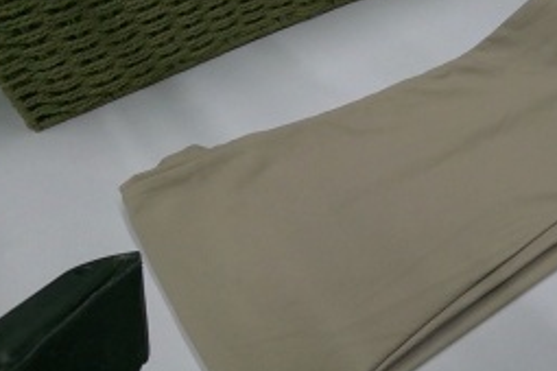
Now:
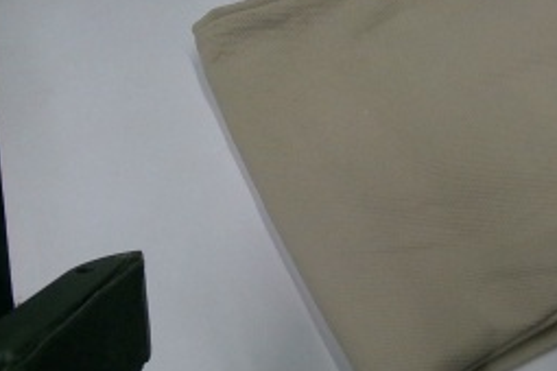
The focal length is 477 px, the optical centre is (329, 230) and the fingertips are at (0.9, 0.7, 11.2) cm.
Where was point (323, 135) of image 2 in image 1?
[220, 261]
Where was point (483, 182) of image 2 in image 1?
[334, 281]
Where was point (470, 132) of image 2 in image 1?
[323, 246]
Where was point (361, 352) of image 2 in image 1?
out of view
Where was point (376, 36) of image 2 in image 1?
[255, 184]
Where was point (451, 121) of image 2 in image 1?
[309, 240]
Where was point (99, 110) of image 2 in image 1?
[47, 257]
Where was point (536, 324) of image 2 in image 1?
out of view
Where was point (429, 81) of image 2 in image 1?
[293, 214]
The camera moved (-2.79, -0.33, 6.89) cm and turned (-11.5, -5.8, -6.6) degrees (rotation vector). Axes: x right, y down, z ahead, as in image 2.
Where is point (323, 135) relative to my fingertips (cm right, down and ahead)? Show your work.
Same point in image 1: (220, 261)
Lens distortion: small
Corrected for the turn = (220, 261) rotated by (11.5, 5.8, 6.6) degrees = (272, 155)
Shift in x = 272 - 323 = -51 px
Pixels from centre = 272 - 329 = -57 px
Depth = (focal length * move right - pixels from centre * move ahead) / shift = (477 * (-2.79) - (-57) * 6.89) / (-51) = (-1330.83 - (-392.73)) / (-51) = -938.1 / (-51) = 18.4 cm
Right of the camera = (x - centre x) * depth / focal length = (323 - 329) * 18.4 / 477 = -0.2 cm
Down from the camera = (y - centre y) * depth / focal length = (135 - 230) * 18.4 / 477 = -3.7 cm
From the fingertips = (right, down, depth) - fingertips = (-0.2, -3.7, 18.4) - (0.9, 0.7, 11.2) = (-1.1, -4.4, 7.2) cm
Would closing now pinch that exact spot? no
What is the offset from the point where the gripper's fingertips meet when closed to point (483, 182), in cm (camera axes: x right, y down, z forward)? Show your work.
Same point in image 1: (334, 281)
Lens distortion: small
Corrected for the turn = (334, 281) rotated by (11.5, 5.8, 6.6) degrees = (382, 188)
Shift in x = 382 - 483 = -101 px
Pixels from centre = 382 - 329 = 53 px
Depth = (focal length * move right - pixels from centre * move ahead) / shift = (477 * (-2.79) - 53 * 6.89) / (-101) = (-1330.83 - 365.17) / (-101) = -1696 / (-101) = 16.8 cm
Right of the camera = (x - centre x) * depth / focal length = (483 - 329) * 16.8 / 477 = 5.4 cm
Down from the camera = (y - centre y) * depth / focal length = (182 - 230) * 16.8 / 477 = -1.7 cm
From the fingertips = (right, down, depth) - fingertips = (5.4, -1.7, 16.8) - (0.9, 0.7, 11.2) = (4.5, -2.4, 5.6) cm
Would closing now pinch that exact spot? no
